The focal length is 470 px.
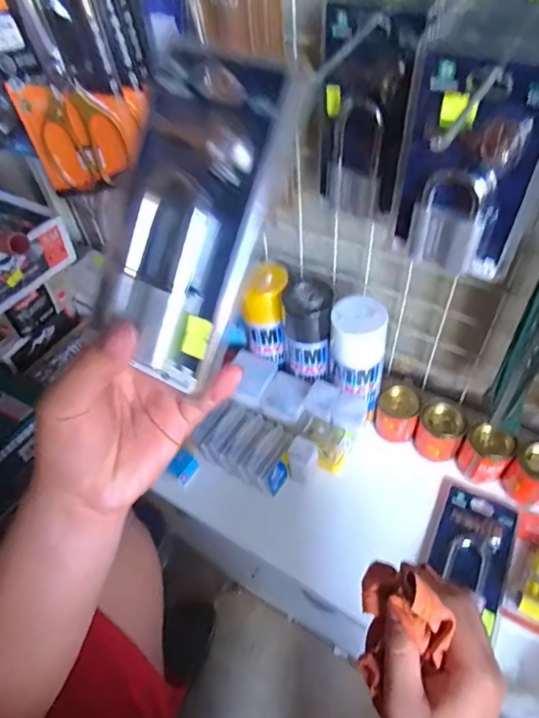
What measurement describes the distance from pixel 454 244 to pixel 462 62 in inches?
4.47

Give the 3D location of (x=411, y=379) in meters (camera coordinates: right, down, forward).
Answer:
(0.202, 0.029, 0.670)

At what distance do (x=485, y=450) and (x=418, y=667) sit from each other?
0.320m

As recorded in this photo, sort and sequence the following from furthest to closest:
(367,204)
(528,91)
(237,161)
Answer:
1. (367,204)
2. (528,91)
3. (237,161)

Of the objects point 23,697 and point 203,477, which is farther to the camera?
point 203,477

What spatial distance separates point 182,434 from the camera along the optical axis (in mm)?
290

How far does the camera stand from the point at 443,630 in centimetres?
32.6

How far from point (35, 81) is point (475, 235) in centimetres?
45.1

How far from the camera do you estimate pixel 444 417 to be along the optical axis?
1.959ft

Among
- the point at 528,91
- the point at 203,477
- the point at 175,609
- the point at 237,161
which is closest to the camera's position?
the point at 237,161

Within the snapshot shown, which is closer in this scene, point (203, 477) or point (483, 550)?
point (483, 550)

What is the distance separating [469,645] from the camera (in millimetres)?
325

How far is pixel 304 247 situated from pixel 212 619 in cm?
69.7

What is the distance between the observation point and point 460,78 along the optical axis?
0.918 ft

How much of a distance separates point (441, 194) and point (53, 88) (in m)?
0.399

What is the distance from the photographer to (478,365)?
590 mm

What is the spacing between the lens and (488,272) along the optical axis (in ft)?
1.156

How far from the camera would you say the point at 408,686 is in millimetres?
318

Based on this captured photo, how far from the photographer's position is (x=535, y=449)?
0.561 m

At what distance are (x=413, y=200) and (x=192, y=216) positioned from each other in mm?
182

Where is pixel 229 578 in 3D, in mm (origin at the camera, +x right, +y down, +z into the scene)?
(-74, 404, 869)

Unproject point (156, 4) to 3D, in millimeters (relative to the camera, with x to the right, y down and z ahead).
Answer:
(-100, -316, 420)

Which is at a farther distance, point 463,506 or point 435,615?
point 463,506
